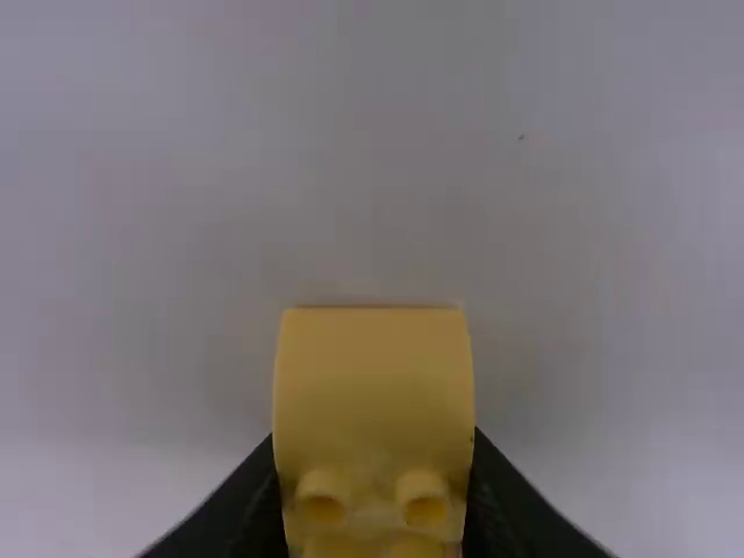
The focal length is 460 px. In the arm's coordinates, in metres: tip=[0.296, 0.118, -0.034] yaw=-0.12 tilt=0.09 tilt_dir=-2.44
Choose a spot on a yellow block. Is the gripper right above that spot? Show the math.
Yellow block: pixel (372, 391)
Where the gripper would land: (376, 451)
Error right in the image: about 0.001 m
Error up in the image: about 0.027 m
Image right, in the arm's axes = (cos(yaw), sin(yaw)) = (cos(-0.12), sin(-0.12)) = (0.993, -0.120)
Image up, in the arm's axes = (-sin(yaw), cos(yaw)) = (0.120, 0.993)
Move = error right * image right + error up * image up = 0.001 * (0.993, -0.120) + 0.027 * (0.120, 0.993) = (0.004, 0.027) m
New position = tip + move = (0.296, 0.118) + (0.004, 0.027) = (0.300, 0.145) m
Distance to move = sqrt(0.004^2 + 0.027^2) = 0.027 m
Lined up (within 0.02 m)? 0.027 >= 0.02, so no
